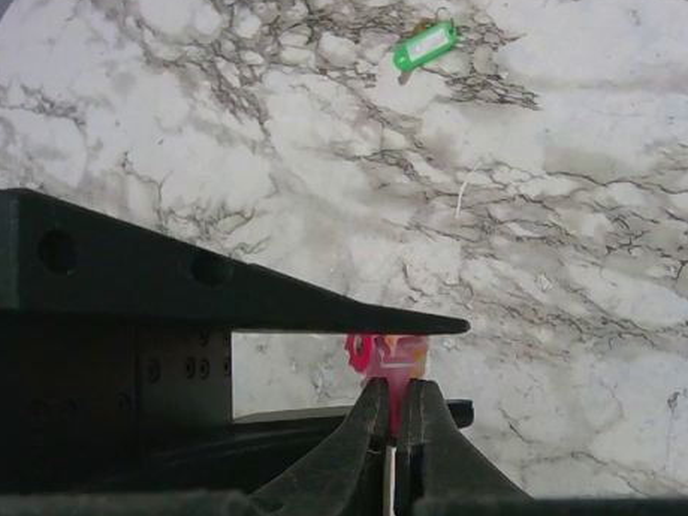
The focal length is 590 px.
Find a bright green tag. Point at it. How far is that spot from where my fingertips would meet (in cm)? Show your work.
Where the fingertips would meet: at (402, 389), depth ≈ 14.9 cm
Bright green tag: at (434, 41), depth ≈ 41.0 cm
Ahead = object depth - fingertip depth = 41.0 - 14.9 = 26.1 cm
Right of the fingertips ≈ 1.1 cm
Down from the fingertips ≈ -21.1 cm
Straight-line distance = sqrt(ahead^2 + right^2 + down^2) = sqrt(26.1^2 + 1.1^2 + (-21.1)^2) = 33.6 cm
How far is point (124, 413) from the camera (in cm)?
13.8
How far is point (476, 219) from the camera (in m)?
0.377
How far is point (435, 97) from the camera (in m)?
0.406
